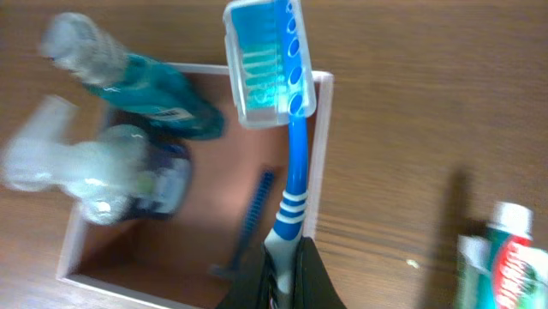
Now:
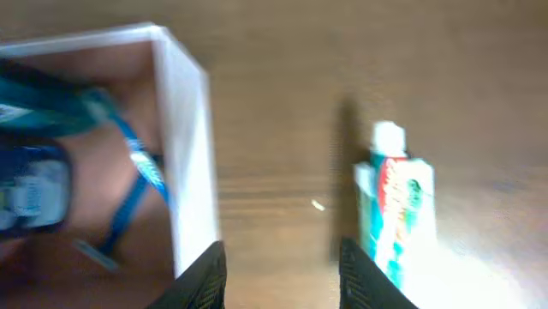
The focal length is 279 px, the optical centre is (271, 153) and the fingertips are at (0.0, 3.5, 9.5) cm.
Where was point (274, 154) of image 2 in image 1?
[377, 201]
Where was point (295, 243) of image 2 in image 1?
[382, 293]
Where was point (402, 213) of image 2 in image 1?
[516, 297]
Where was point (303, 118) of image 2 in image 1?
[414, 177]
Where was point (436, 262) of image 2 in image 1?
out of view
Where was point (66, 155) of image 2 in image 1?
[190, 156]
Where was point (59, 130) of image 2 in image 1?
[191, 134]
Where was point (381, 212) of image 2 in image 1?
[495, 291]
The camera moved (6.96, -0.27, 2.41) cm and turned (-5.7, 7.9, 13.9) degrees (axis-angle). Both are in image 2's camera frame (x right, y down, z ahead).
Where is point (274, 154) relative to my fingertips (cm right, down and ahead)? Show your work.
In image 1: (377, 201)
Lens distortion: small
Without the rotation = (377, 201) rotated by (5.7, -7.9, -13.9) degrees = (339, 151)
Disparity in x = 339 - 274 = 65 px
Pixels from centre = 339 - 271 = 68 px
Depth = (focal length × move right - pixels from centre × move ahead) / disparity = (279 × 6.96 - 68 × 2.41) / 65 = (1941.84 - 163.88) / 65 = 1777.96 / 65 = 27.4 cm
Right of the camera = (x - centre x) × depth / focal length = (274 - 271) × 27.4 / 279 = 0.3 cm
Down from the camera = (y - centre y) × depth / focal length = (154 - 153) × 27.4 / 279 = 0.1 cm
Offset = (right, down, depth) - fingertips = (0.3, 0.1, 27.4) - (0.0, 3.5, 9.5) = (0.3, -3.4, 17.9) cm
Would the fingertips close on that exact spot? no
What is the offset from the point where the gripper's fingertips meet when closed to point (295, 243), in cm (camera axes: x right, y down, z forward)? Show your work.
In image 1: (382, 293)
Lens distortion: small
Without the rotation = (382, 293) rotated by (5.7, -7.9, -13.9) degrees = (361, 231)
Disparity in x = 361 - 295 = 66 px
Pixels from centre = 361 - 271 = 90 px
Depth = (focal length × move right - pixels from centre × move ahead) / disparity = (279 × 6.96 - 90 × 2.41) / 66 = (1941.84 - 216.9) / 66 = 1724.94 / 66 = 26.1 cm
Right of the camera = (x - centre x) × depth / focal length = (295 - 271) × 26.1 / 279 = 2.2 cm
Down from the camera = (y - centre y) × depth / focal length = (243 - 153) × 26.1 / 279 = 8.4 cm
Offset = (right, down, depth) - fingertips = (2.2, 8.4, 26.1) - (0.0, 3.5, 9.5) = (2.2, 4.9, 16.6) cm
Would the fingertips close on that exact spot? no
